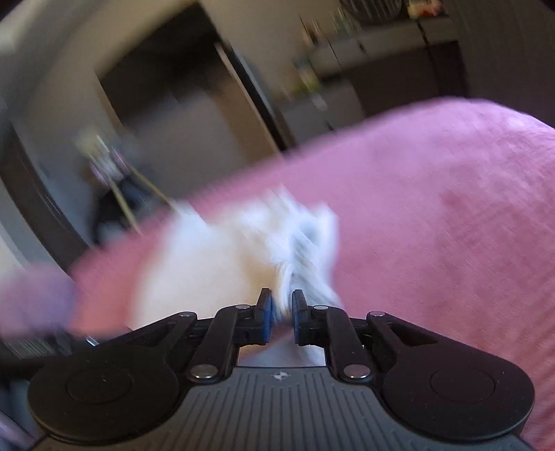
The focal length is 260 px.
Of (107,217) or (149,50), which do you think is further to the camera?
(107,217)

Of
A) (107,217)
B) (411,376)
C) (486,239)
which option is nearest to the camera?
(411,376)

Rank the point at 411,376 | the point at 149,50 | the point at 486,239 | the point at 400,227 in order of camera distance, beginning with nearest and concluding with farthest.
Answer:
the point at 411,376 < the point at 486,239 < the point at 400,227 < the point at 149,50

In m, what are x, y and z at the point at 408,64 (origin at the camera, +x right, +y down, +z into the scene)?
(0.811, -1.110, 1.241)

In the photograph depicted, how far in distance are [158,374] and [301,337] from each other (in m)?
0.06

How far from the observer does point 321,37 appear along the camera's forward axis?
3.299 ft

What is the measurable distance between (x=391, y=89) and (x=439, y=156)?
4.810 ft

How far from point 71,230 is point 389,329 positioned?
3.04 meters

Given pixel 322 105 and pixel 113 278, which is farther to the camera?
pixel 322 105

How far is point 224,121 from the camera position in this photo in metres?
1.65

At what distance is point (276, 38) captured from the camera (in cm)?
124.0

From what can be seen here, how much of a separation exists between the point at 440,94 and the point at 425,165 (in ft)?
5.51

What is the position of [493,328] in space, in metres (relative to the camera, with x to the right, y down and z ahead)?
(0.135, 0.058, 0.117)

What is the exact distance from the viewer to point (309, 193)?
1.068ft

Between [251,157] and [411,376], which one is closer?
[411,376]

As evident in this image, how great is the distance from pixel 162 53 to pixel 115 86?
17.22 inches

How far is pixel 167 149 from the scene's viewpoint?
68.97 inches

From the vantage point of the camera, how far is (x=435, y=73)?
4.123 feet

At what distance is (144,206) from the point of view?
1.78 m

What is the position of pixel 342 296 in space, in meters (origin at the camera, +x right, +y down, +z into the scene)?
(0.047, 0.046, 0.192)

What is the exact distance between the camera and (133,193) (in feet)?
6.18

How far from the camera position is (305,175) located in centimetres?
36.7

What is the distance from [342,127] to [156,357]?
4.533 feet
